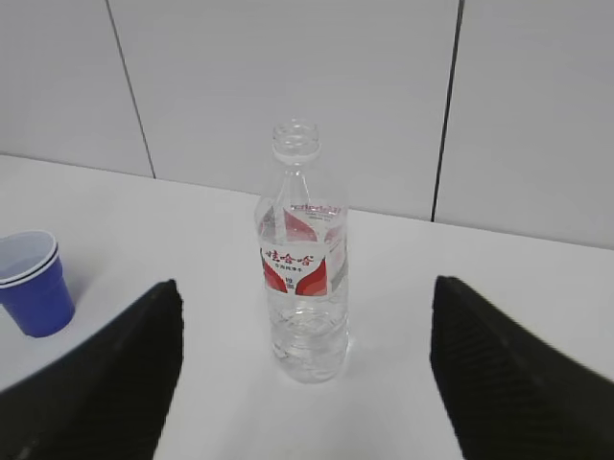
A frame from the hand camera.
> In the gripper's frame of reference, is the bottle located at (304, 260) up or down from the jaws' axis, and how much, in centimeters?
8.6 centimetres down
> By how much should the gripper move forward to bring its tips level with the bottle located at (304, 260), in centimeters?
17.4 centimetres
